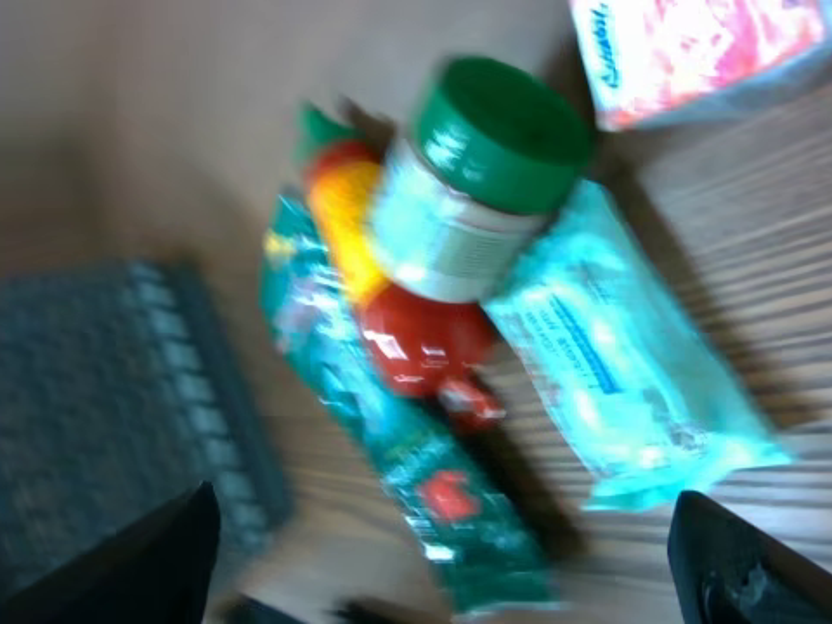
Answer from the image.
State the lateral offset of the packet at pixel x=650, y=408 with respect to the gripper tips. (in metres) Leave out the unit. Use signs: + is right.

+0.075

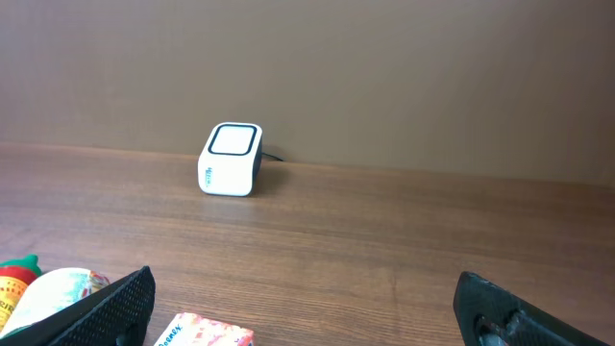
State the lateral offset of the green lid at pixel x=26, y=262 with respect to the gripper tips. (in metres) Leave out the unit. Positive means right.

-0.278

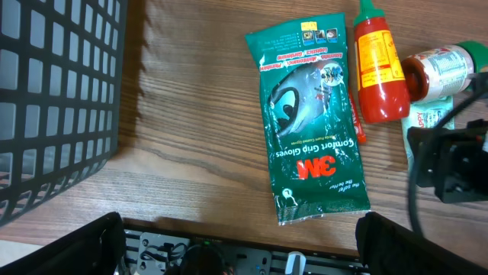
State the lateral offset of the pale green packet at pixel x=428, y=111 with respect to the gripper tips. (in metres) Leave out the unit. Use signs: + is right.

+0.260

